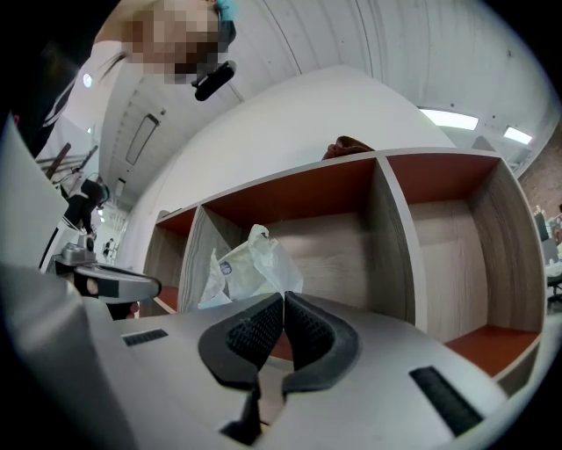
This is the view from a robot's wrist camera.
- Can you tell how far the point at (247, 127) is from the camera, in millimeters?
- 661 mm
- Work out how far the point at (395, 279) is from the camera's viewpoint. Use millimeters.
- 114 mm
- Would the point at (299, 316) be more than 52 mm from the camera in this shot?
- yes
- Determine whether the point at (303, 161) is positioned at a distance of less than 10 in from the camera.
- no
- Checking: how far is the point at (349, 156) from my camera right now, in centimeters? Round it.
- 14 cm
